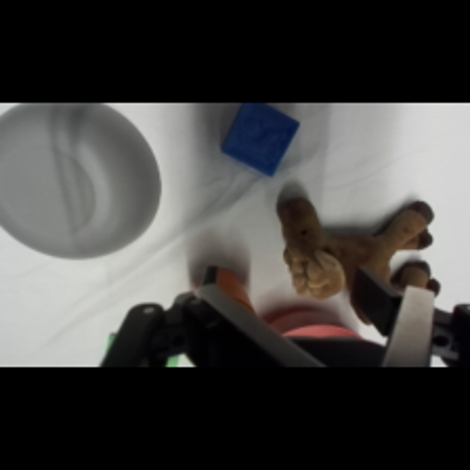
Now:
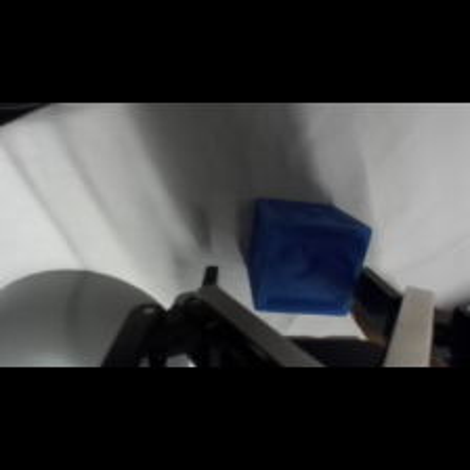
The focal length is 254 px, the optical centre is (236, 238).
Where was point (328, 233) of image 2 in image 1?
[275, 117]
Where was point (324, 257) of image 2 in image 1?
[269, 132]
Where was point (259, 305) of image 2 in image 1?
[224, 151]
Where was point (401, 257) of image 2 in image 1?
[317, 179]
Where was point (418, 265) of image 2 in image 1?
[325, 189]
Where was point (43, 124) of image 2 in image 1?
out of view
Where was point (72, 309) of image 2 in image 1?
[100, 122]
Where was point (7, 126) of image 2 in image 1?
out of view
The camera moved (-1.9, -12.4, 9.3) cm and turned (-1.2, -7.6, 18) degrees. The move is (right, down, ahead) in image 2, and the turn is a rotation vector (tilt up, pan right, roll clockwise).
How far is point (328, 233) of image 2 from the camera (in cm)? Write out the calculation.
Same point in image 1: (275, 117)
Lens distortion: small
Without the rotation = (275, 117) rotated by (1.2, 7.6, -18) degrees = (268, 96)
Disparity in y = 96 - 233 = -137 px
Pixels from centre = 96 - 238 = -142 px
Depth = (focal length * move down - pixels from centre * move ahead) / disparity = (254 * (-12.4) - (-142) * 9.3) / (-137) = (-3149.6 - (-1320.6)) / (-137) = -1829 / (-137) = 13.4 cm
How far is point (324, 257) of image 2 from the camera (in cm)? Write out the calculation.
Same point in image 1: (269, 132)
Lens distortion: small
Without the rotation = (269, 132) rotated by (1.2, 7.6, -18) degrees = (267, 113)
Disparity in y = 113 - 257 = -144 px
Pixels from centre = 113 - 238 = -125 px
Depth = (focal length * move down - pixels from centre * move ahead) / disparity = (254 * (-12.4) - (-125) * 9.3) / (-144) = (-3149.6 - (-1162.5)) / (-144) = -1987.1 / (-144) = 13.8 cm
